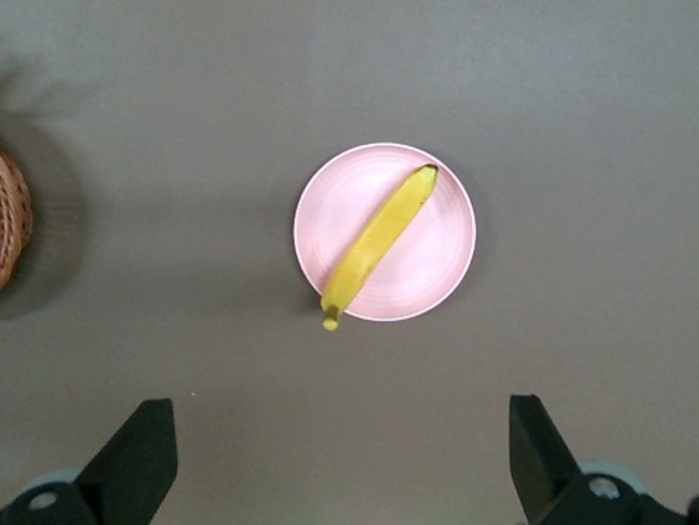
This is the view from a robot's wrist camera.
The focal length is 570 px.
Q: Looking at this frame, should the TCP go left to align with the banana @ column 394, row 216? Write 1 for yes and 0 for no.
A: 0
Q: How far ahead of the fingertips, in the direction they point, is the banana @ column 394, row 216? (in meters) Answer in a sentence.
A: Ignoring sideways offset, the banana @ column 394, row 216 is ahead of the fingertips along the gripper's axis by 0.438 meters.
